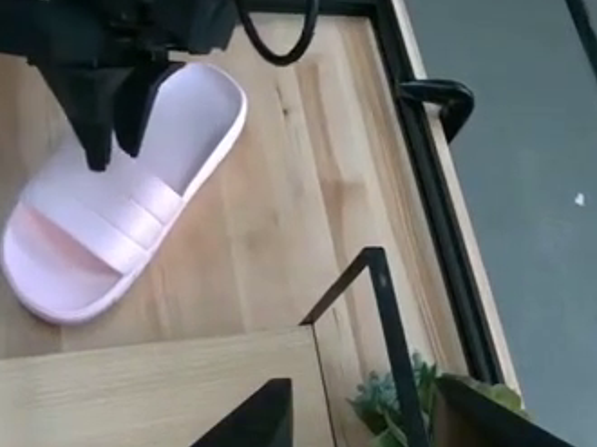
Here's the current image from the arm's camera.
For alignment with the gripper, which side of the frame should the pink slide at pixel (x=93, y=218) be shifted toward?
Right.
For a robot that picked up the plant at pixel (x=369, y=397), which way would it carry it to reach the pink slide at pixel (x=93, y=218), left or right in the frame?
Left.
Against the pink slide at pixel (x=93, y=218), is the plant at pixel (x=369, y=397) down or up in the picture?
Down.
